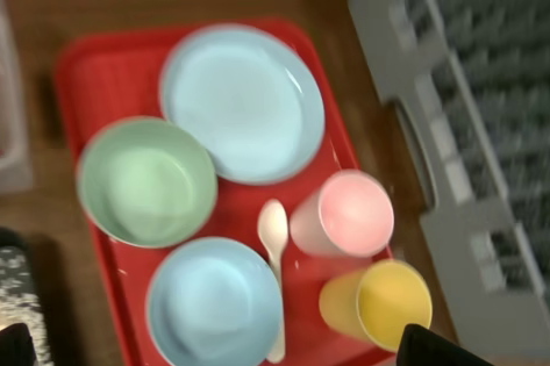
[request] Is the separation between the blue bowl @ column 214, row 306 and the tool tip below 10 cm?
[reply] no
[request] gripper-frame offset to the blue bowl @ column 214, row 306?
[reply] 0.5 cm left, 17.1 cm down and 21.6 cm forward
